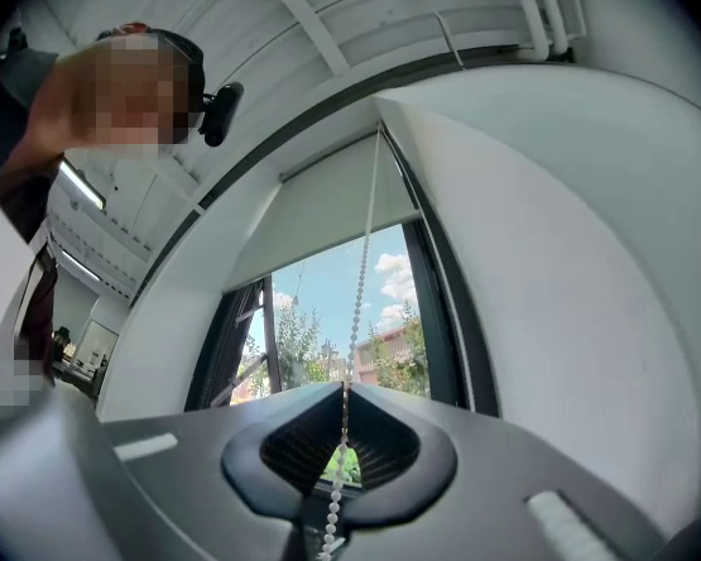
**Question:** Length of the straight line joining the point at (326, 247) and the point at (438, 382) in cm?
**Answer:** 41.5 centimeters

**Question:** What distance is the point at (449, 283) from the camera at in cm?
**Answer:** 28.3 centimeters

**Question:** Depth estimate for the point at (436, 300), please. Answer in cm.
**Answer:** 32.0 centimeters

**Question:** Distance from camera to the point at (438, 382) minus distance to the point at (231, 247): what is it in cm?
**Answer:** -50.2 centimeters

